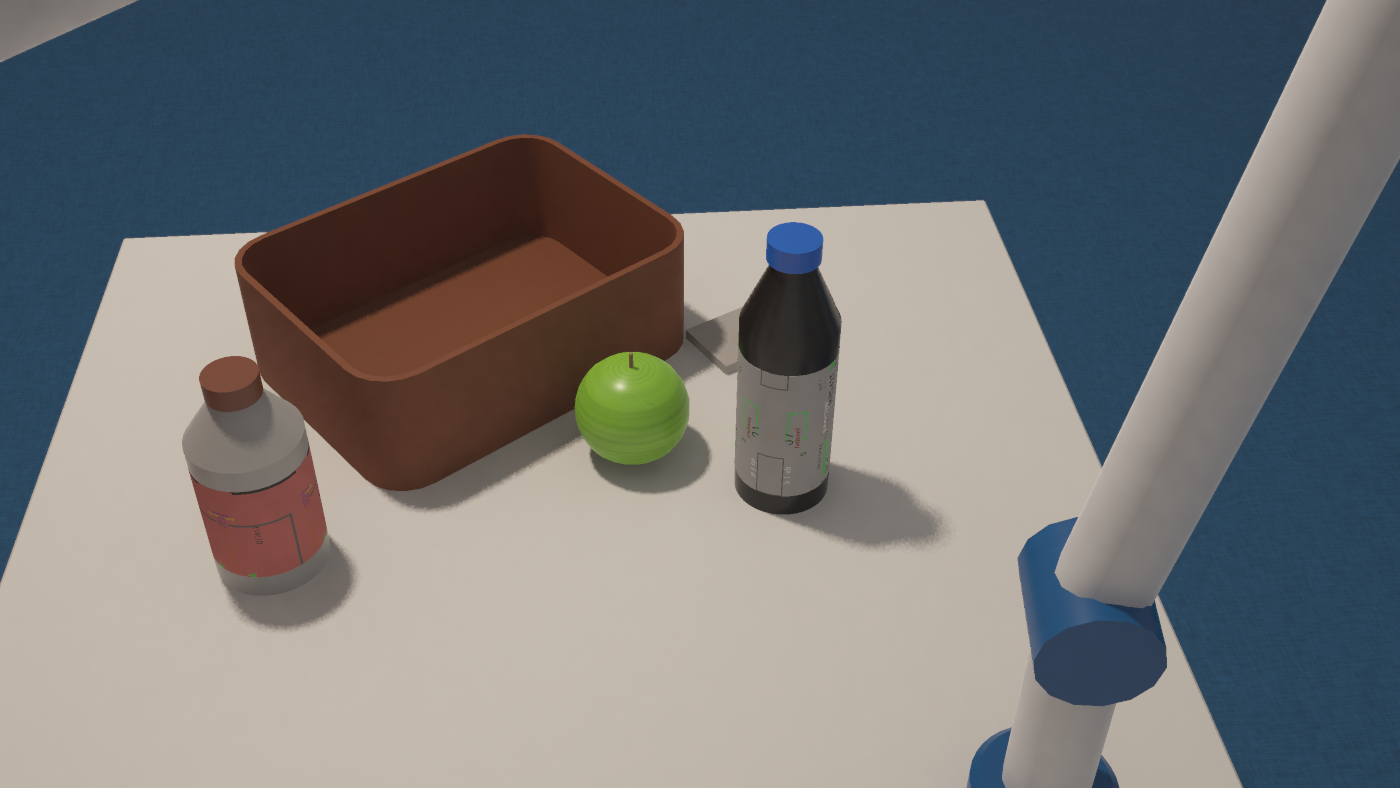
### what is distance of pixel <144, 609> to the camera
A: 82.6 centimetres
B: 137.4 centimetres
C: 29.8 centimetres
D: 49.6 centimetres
A

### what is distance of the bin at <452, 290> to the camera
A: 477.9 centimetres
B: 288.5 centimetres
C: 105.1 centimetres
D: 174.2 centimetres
C

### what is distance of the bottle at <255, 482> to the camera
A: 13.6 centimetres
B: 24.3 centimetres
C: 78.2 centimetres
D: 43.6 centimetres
C

